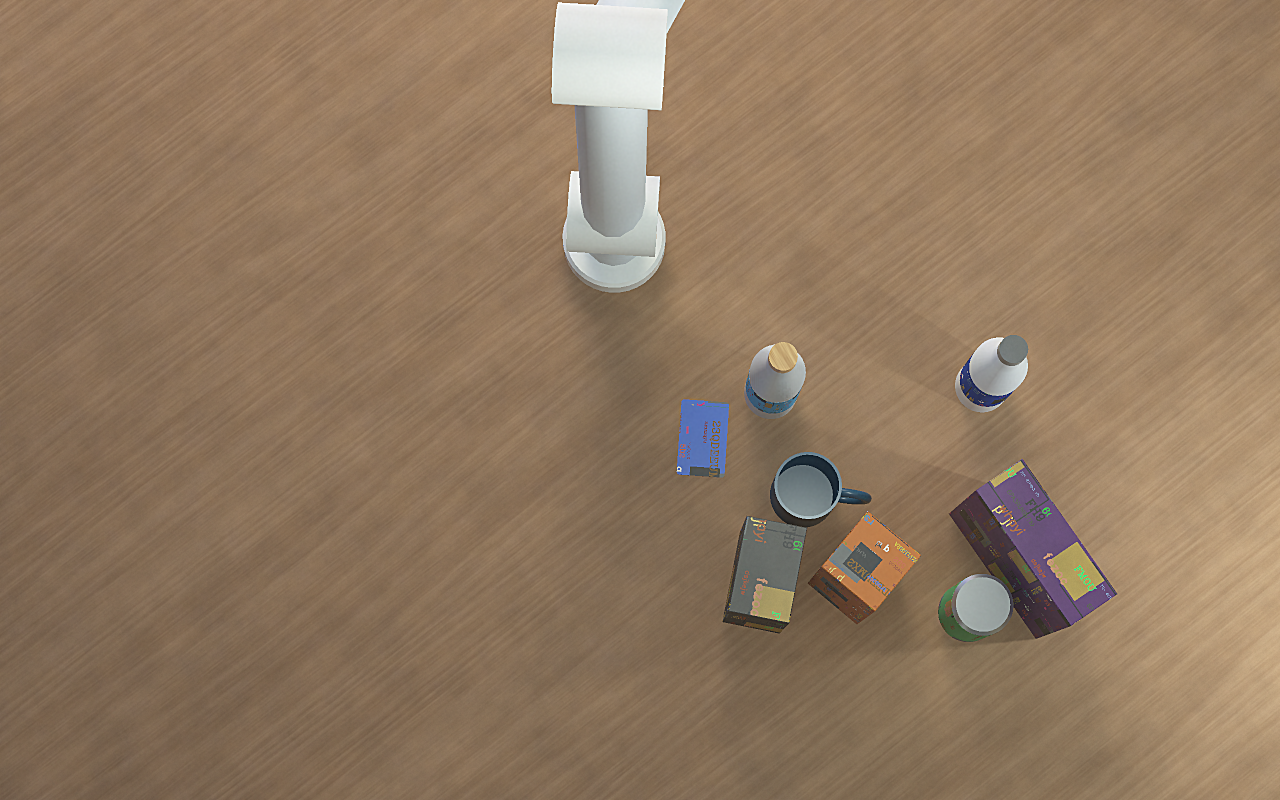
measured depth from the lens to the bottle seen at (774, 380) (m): 2.50
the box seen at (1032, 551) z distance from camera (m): 2.43
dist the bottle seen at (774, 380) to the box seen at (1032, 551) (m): 0.32
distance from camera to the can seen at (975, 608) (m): 2.52
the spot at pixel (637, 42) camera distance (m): 2.04
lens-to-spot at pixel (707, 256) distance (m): 2.70
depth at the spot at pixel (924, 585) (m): 2.64
